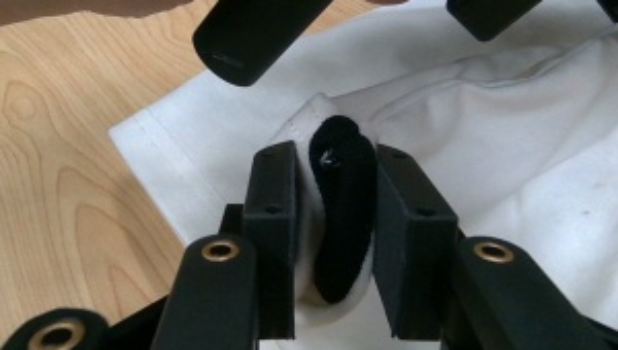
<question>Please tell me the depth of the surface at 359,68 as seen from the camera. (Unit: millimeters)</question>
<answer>218</answer>
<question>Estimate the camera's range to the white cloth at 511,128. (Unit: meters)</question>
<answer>0.146</answer>
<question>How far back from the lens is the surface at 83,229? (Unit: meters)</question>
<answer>0.184</answer>
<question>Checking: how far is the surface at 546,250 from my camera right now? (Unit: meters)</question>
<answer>0.148</answer>
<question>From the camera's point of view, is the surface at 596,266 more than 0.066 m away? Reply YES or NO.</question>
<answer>YES</answer>
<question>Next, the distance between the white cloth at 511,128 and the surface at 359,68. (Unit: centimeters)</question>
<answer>9.1</answer>
